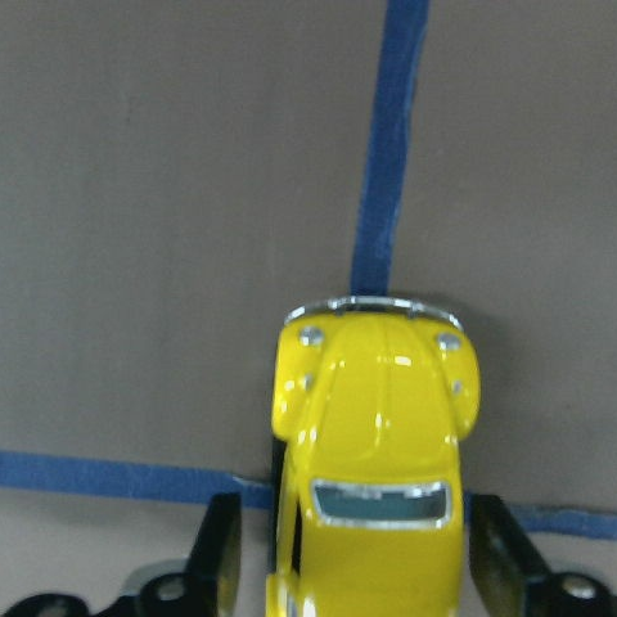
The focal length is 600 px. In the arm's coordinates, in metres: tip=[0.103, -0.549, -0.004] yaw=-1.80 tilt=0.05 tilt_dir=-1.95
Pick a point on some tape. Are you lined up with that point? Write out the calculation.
Tape: at (388, 142)
Going straight down, the gripper lands at: (354, 524)
Error right in the picture ≈ 0.010 m
Error up in the picture ≈ 0.100 m
Picture right, in the arm's axes = (cos(yaw), sin(yaw)) = (cos(-1.80), sin(-1.80)) = (-0.227, -0.974)
Picture up, in the arm's axes = (-sin(yaw), cos(yaw)) = (0.974, -0.227)
Move = error right · picture right + error up · picture up = 0.010 · (-0.227, -0.974) + 0.100 · (0.974, -0.227) = (0.095, -0.032) m
Target = tip + move = (0.103, -0.549) + (0.095, -0.032) = (0.198, -0.581) m
Length of the move = √(0.095² + (-0.032)²) = 0.100 m
Lined up (within 0.02 m)? 0.100 ≥ 0.02, so no
